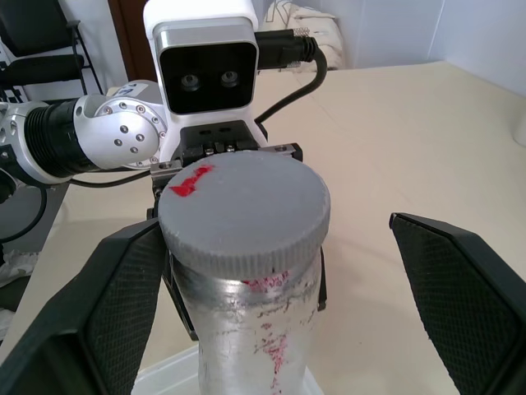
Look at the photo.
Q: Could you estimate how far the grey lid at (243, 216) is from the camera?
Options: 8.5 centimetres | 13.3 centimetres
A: 8.5 centimetres
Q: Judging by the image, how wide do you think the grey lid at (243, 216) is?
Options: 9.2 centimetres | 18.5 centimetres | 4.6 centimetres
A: 4.6 centimetres
